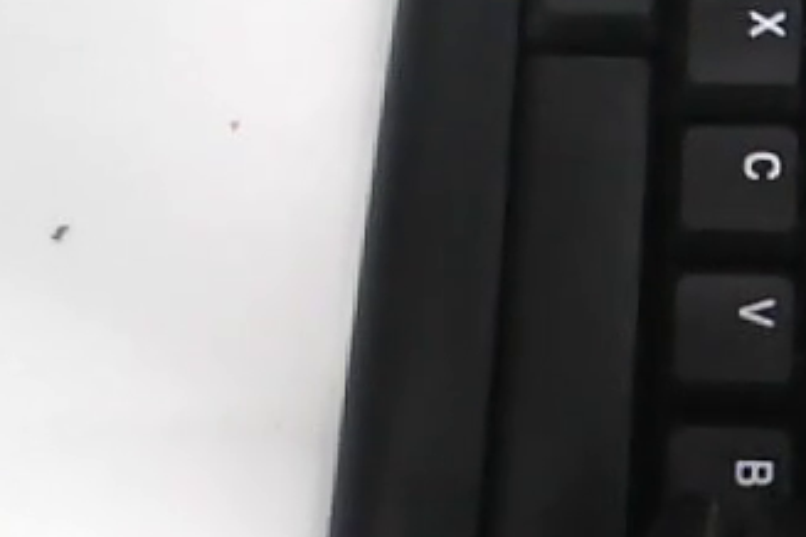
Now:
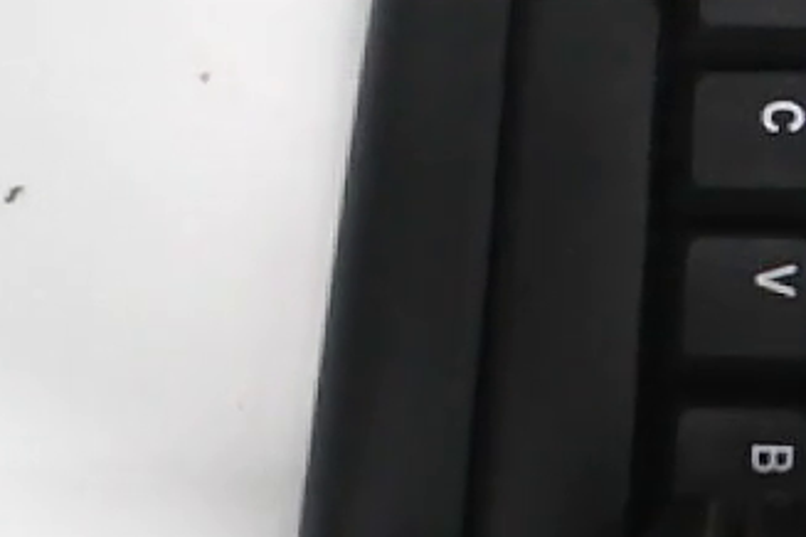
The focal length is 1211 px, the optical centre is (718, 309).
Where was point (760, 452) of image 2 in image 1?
[743, 466]
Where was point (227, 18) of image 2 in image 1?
[251, 71]
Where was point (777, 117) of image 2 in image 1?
[757, 166]
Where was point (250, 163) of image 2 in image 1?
[273, 205]
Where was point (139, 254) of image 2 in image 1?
[171, 289]
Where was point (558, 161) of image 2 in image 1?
[559, 206]
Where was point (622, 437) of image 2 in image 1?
[618, 455]
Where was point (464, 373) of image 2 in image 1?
[474, 398]
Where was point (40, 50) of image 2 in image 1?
[77, 100]
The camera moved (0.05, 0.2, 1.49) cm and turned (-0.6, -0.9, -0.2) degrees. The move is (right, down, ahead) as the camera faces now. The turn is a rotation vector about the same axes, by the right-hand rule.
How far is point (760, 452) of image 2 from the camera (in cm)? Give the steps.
Match in image 1: (743, 466)
Lens distortion: small
Without the rotation = (743, 466) rotated by (0.6, 0.9, 0.2) degrees = (761, 453)
Shift in x = 761 - 760 = 1 px, too small to triangulate
Estimated depth ~ 12.8 cm
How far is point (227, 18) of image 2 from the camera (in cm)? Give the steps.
Match in image 1: (251, 71)
Lens distortion: small
Without the rotation = (251, 71) rotated by (0.6, 0.9, 0.2) degrees = (273, 58)
Shift in x = 273 - 227 = 46 px
Pixels from centre = 273 - 718 = -445 px
Depth = (focal length * move right - pixels from centre * move ahead) / shift = (1211 * 0.05 - (-445) * 1.49) / 46 = (60.55 - (-663.05)) / 46 = 723.6 / 46 = 15.7 cm
